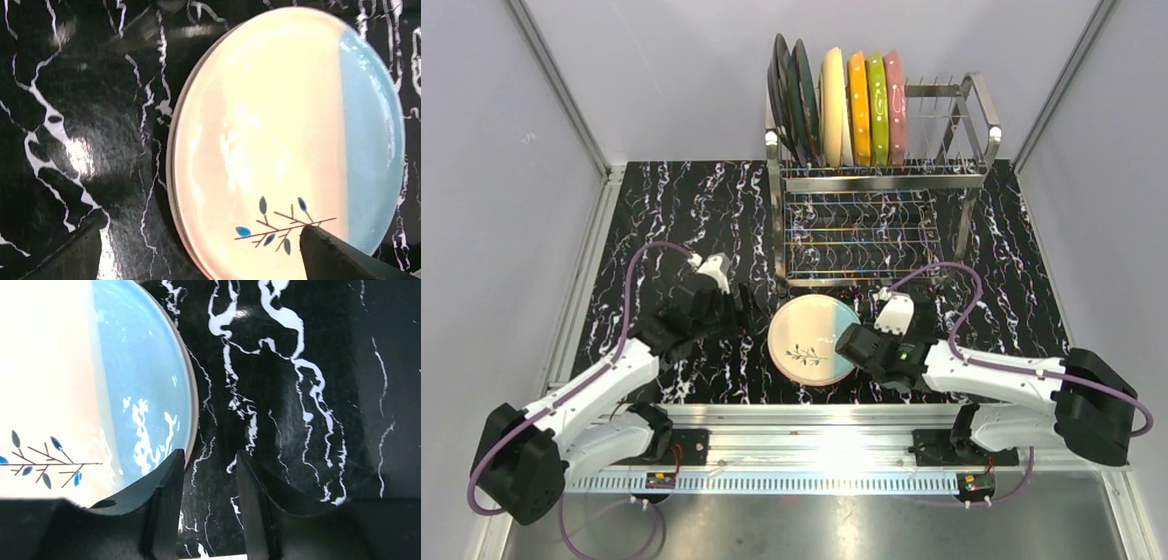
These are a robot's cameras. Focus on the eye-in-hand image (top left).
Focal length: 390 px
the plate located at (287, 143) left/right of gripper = right
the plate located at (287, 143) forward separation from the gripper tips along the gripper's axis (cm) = 11.9
